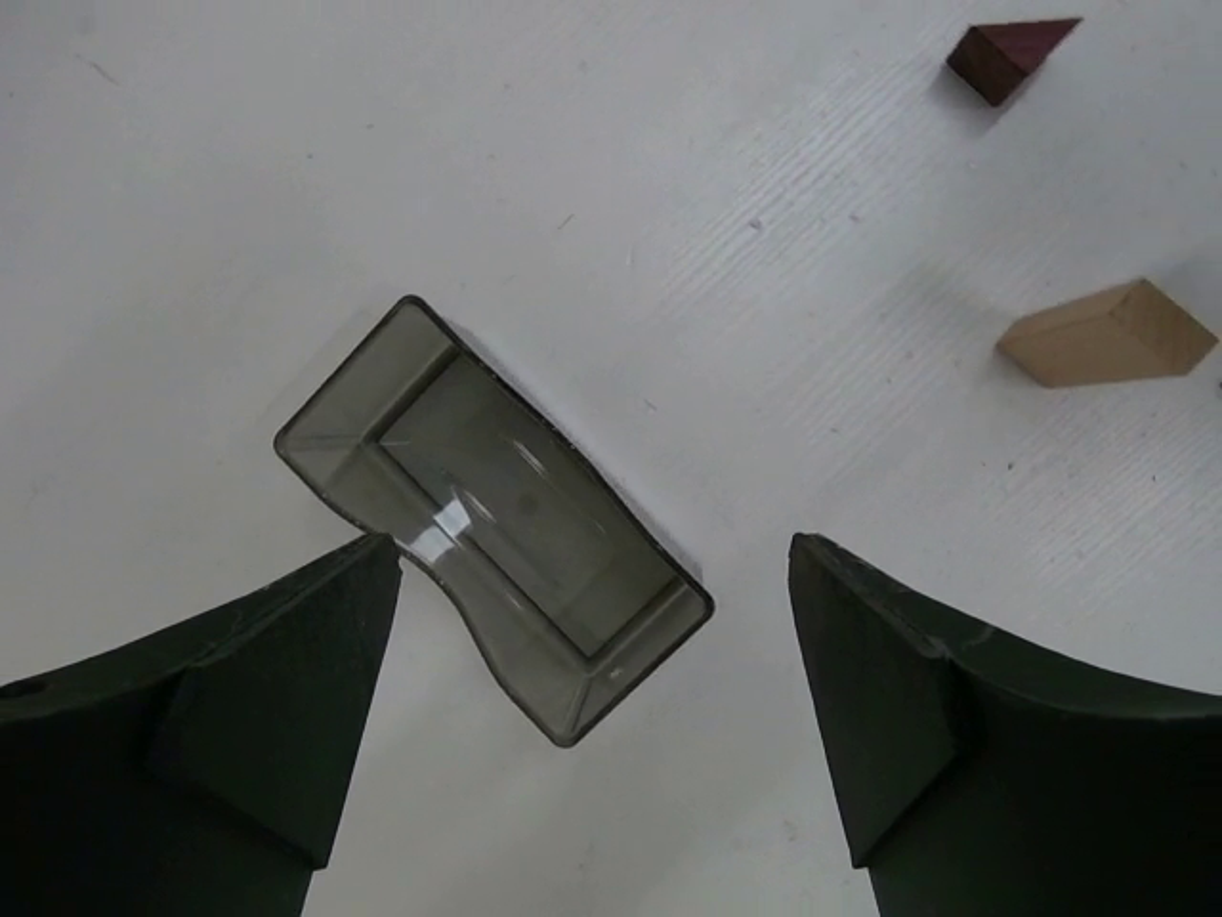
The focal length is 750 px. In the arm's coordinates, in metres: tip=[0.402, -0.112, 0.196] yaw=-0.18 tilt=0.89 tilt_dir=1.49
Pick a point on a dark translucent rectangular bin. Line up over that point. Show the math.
Dark translucent rectangular bin: at (495, 518)
Spot straight below the gripper: (654, 503)
Gap right in the picture ~ -0.072 m
Gap up in the picture ~ -0.007 m
Picture right, in the arm's axes = (cos(yaw), sin(yaw)) = (cos(-0.18), sin(-0.18)) = (0.984, -0.179)
Picture up, in the arm's axes = (-sin(yaw), cos(yaw)) = (0.179, 0.984)
Move = gap right * picture right + gap up * picture up = -0.072 * (0.984, -0.179) + (-0.007) * (0.179, 0.984) = (-0.072, 0.006) m
Goal = tip + move = (0.402, -0.112) + (-0.072, 0.006) = (0.330, -0.106) m
Length of the move = sqrt((-0.072)**2 + 0.006**2) = 0.072 m
Already lined up (within 0.02 m)? 0.072 >= 0.02, so no
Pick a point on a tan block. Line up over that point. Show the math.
Tan block: at (1108, 335)
Spot straight below the gripper: (654, 503)
Gap right in the picture ~ 0.149 m
Gap up in the picture ~ 0.058 m
Picture right, in the arm's axes = (cos(yaw), sin(yaw)) = (cos(-0.18), sin(-0.18)) = (0.984, -0.179)
Picture up, in the arm's axes = (-sin(yaw), cos(yaw)) = (0.179, 0.984)
Move = gap right * picture right + gap up * picture up = 0.149 * (0.984, -0.179) + 0.058 * (0.179, 0.984) = (0.157, 0.030) m
Goal = tip + move = (0.402, -0.112) + (0.157, 0.030) = (0.559, -0.082) m
Length of the move = sqrt(0.157**2 + 0.030**2) = 0.160 m
Already lined up (within 0.02 m)? 0.160 >= 0.02, so no
